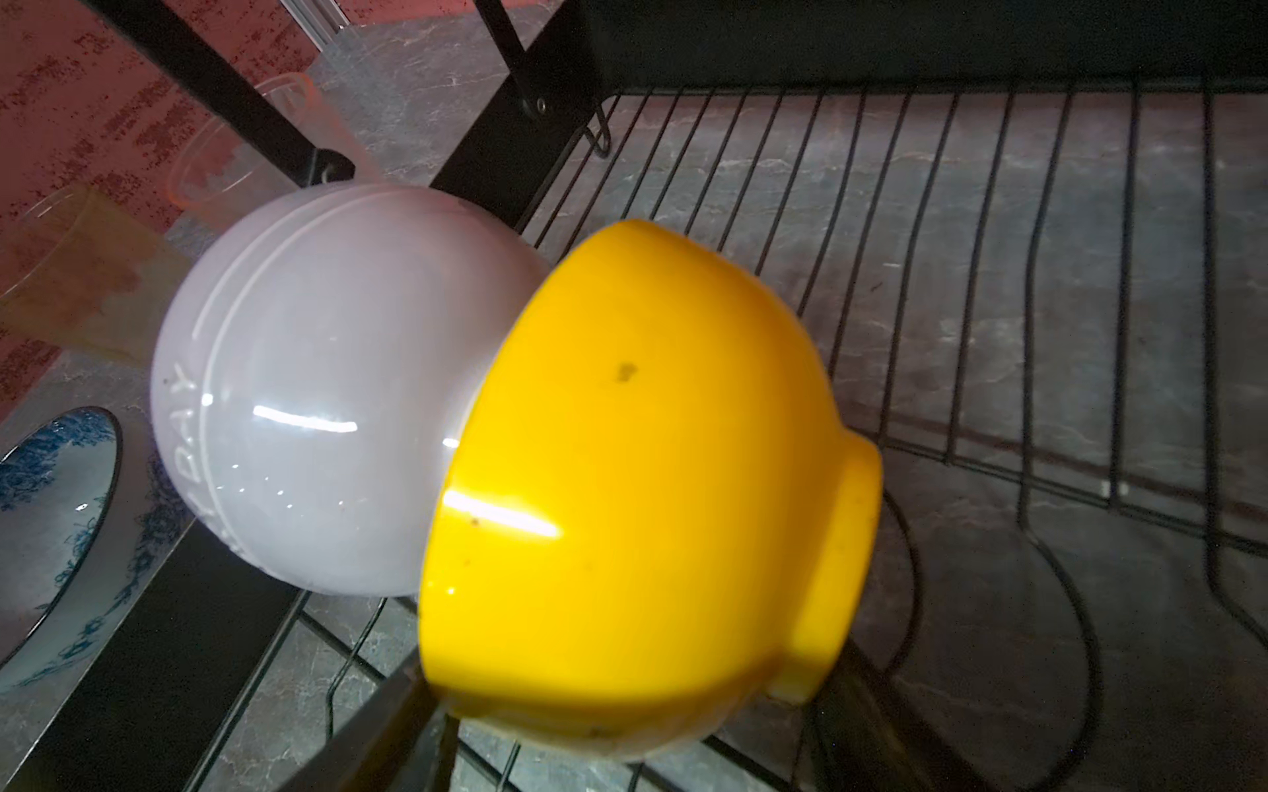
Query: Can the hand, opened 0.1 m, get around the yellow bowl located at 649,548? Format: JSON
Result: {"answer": true}
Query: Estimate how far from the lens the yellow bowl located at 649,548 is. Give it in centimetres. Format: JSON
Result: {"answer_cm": 6.0}
